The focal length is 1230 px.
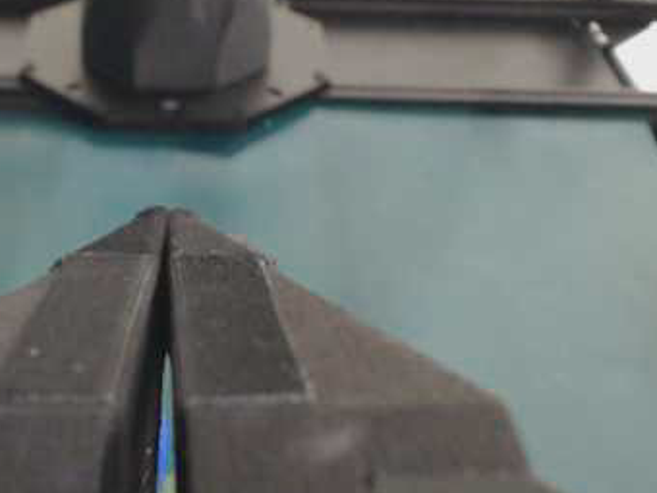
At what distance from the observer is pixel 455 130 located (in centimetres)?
74.6

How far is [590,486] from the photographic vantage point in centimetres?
49.8

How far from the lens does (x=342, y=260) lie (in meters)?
0.617

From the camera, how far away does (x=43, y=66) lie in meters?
0.743

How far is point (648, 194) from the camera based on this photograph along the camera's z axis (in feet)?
2.280

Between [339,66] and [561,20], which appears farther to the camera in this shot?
[561,20]

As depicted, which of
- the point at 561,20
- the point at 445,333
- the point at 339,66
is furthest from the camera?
the point at 561,20

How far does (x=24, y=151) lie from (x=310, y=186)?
0.166 metres

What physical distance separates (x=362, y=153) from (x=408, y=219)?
74mm

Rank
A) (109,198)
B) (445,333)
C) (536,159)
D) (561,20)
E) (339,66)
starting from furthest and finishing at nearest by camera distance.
(561,20) → (339,66) → (536,159) → (109,198) → (445,333)

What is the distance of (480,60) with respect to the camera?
83.7 centimetres

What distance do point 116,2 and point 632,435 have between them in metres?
0.362

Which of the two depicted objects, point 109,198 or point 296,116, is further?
point 296,116

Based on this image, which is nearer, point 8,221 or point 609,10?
point 8,221

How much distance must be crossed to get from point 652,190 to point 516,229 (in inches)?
3.71

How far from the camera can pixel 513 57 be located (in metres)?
0.847

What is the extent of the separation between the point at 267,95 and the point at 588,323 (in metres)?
0.251

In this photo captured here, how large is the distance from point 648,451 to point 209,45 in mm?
333

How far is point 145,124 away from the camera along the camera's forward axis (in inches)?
27.82

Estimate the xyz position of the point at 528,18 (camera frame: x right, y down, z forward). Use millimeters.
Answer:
(144, -165, 901)

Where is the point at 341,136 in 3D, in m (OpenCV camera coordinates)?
(0.007, -0.065, 0.729)

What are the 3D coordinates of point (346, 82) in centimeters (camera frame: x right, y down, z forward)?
(1.2, -10.5, 79.1)

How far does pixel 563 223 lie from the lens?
662mm
